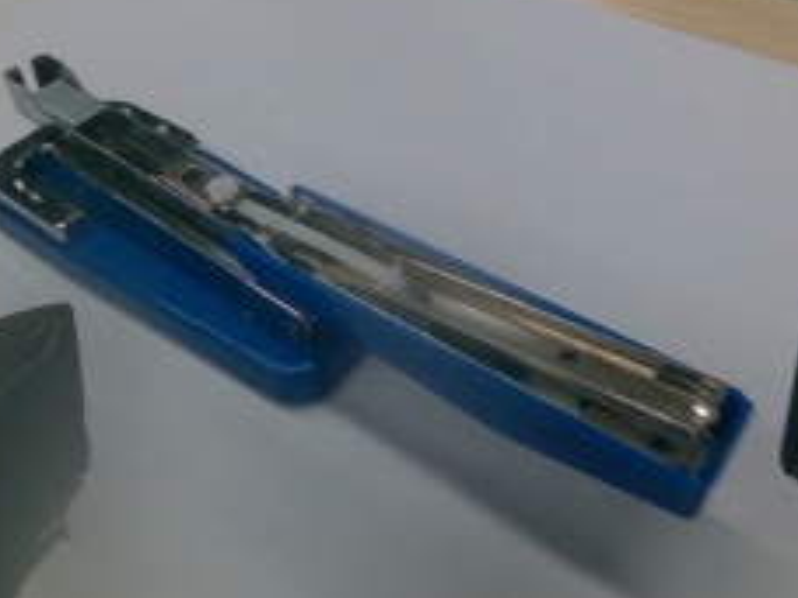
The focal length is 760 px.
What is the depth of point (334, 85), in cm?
28.0
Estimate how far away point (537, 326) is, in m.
0.149
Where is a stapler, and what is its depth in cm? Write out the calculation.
Position in the image: (323, 285)
Endpoints: (299, 404), (386, 225)
Span in the image = √((386 - 299)² + (404 - 225)²) = 199 px
True span ≈ 4.7 cm
Distance from the camera = focal length × true span / span in the image = 760 × 4.7 / 199 = 17.9 cm
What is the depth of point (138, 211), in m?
0.201
